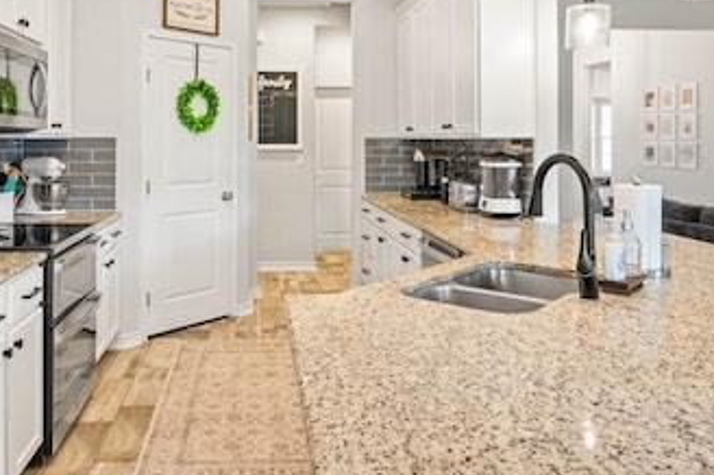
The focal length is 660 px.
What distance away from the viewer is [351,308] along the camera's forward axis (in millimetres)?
1599

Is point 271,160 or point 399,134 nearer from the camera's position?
point 399,134

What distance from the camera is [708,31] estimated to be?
21.2ft

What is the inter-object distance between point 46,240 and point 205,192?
2.05 m

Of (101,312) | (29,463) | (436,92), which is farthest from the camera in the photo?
(436,92)

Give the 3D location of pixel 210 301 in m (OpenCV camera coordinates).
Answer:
(-1.08, 0.45, 4.80)

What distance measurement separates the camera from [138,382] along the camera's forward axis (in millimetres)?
3625

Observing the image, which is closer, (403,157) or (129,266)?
(129,266)

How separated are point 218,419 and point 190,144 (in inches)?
80.6

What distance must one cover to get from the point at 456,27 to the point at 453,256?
1769 mm

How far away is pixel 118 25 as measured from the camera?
400 centimetres

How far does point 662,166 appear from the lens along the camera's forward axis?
6678mm

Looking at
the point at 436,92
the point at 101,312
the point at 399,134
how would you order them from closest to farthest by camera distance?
1. the point at 101,312
2. the point at 436,92
3. the point at 399,134

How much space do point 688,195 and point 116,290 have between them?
17.3 feet

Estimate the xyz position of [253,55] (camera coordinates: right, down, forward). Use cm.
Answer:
(-85, -149, 522)

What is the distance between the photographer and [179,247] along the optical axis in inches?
177

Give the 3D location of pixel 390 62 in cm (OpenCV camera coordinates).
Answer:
(27, -147, 548)

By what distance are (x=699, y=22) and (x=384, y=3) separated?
317 centimetres

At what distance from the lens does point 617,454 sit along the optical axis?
0.90 metres

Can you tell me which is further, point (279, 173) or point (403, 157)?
point (279, 173)

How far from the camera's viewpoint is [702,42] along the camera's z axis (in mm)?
6467

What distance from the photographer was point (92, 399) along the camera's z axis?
3.35 m

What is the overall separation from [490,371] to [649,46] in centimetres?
619
